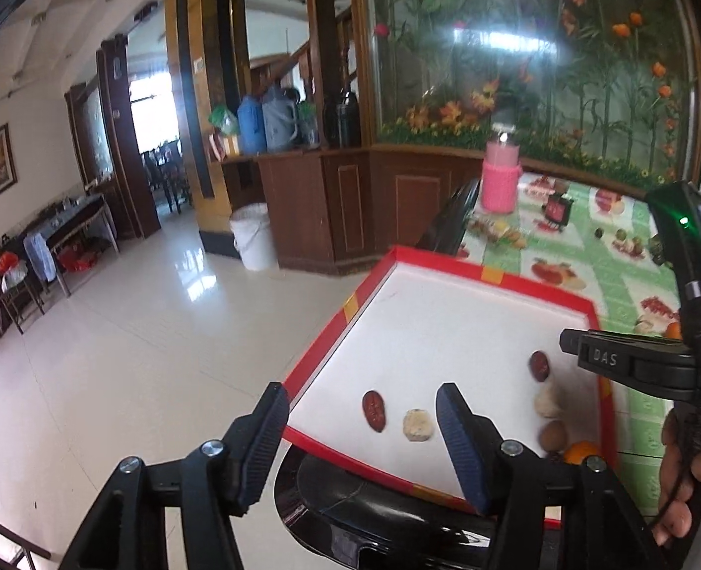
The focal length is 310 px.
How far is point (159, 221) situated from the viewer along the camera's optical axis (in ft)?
10.14

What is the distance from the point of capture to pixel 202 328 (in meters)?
1.52

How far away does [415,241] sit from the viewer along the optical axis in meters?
1.63

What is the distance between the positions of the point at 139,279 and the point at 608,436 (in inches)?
109.30

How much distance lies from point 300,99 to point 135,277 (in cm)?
193.5

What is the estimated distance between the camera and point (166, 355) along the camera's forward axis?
4.472 ft

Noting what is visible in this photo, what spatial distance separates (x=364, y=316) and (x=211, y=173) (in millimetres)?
1985

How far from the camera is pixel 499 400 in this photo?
0.717 feet

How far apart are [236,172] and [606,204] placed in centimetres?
201.6

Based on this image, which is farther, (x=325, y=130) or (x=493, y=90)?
(x=325, y=130)

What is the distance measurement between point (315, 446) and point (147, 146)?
487.2 centimetres

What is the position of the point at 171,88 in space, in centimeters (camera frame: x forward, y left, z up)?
(156.0, 127.0, 141.9)

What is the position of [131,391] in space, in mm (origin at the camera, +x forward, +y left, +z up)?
(1155, 1092, -498)

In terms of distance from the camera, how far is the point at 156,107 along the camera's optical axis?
11.507 feet

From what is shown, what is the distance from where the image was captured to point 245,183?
1973mm

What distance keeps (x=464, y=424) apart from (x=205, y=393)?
1.33 metres

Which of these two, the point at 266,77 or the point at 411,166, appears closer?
the point at 411,166

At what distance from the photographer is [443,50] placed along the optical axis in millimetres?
1084

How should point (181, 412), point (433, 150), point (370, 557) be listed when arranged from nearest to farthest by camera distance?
point (370, 557) < point (181, 412) < point (433, 150)

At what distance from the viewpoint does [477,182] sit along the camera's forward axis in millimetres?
729

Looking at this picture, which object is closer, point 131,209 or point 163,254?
point 163,254

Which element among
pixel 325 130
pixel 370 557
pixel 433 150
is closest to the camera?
pixel 370 557

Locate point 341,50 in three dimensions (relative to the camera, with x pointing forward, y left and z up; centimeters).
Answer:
(134.3, 6.8, 131.3)
